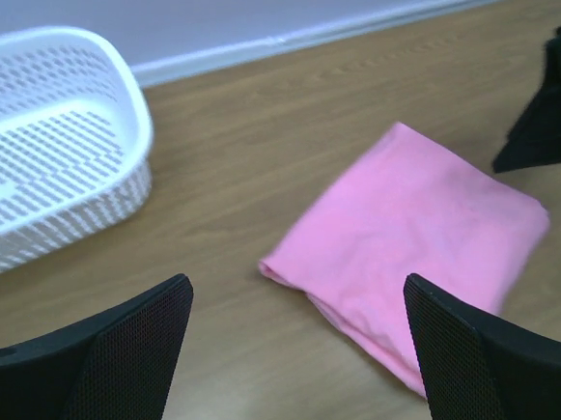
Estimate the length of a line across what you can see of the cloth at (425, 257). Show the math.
Real size: about 22.2 cm
Edge pixels: (332, 185), (497, 312)
Size in pixels = sqrt((497 - 332)^2 + (312 - 185)^2) = 208 px
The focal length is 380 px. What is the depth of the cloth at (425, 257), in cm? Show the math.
Depth = focal length * real size / size in pixels = 380 * 22.2 / 208 = 40.6 cm
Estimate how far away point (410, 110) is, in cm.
50.8
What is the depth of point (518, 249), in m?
0.421
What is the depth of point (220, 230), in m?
0.409
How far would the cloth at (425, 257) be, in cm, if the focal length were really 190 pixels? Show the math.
Depth = focal length * real size / size in pixels = 190 * 22.2 / 208 = 20.3 cm
